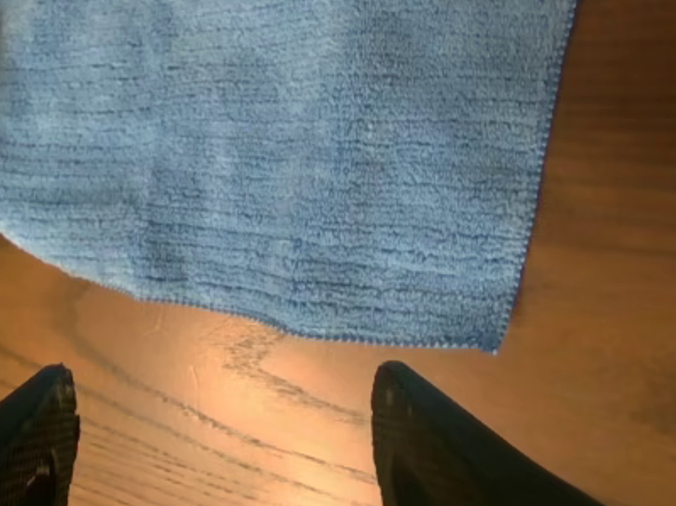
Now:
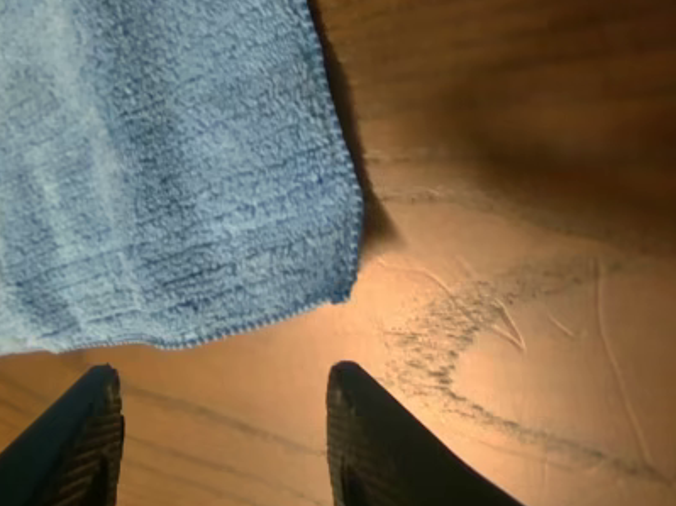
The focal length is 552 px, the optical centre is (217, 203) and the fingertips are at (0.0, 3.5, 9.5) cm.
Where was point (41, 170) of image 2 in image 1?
[224, 142]
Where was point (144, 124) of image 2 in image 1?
[366, 156]
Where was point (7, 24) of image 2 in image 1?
[264, 17]
